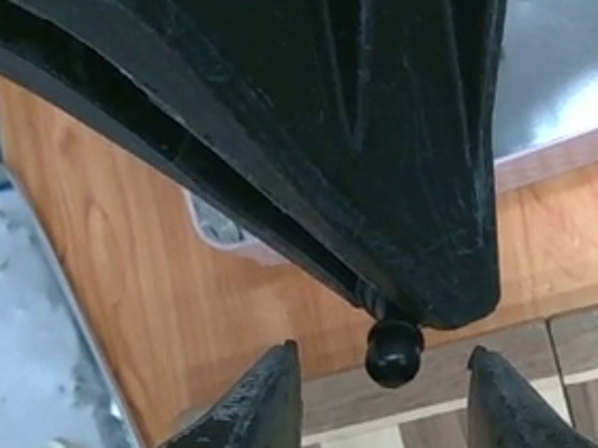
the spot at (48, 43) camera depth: 12.3 centimetres
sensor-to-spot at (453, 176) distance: 13.0 centimetres
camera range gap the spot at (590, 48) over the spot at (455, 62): 21.1 centimetres
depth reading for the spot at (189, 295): 38.0 centimetres
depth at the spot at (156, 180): 39.0 centimetres
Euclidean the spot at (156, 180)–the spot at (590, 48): 18.1 centimetres
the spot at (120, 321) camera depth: 38.7 centimetres
